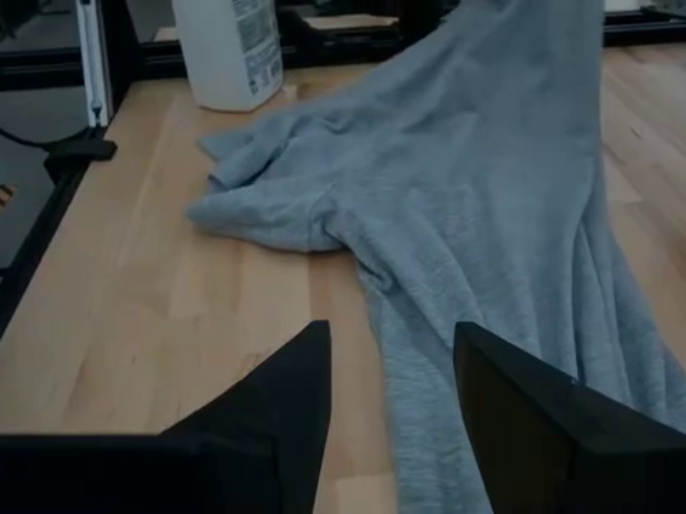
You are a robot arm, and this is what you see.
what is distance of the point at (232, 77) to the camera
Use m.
roughly 0.460 m
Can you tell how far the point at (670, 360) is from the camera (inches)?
roughly 10.1 in
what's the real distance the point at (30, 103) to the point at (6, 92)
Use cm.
roughly 5.1 cm
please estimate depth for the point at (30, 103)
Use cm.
roughly 54.3 cm
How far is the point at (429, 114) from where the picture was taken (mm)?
roughly 409 mm
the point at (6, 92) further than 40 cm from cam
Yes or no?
yes
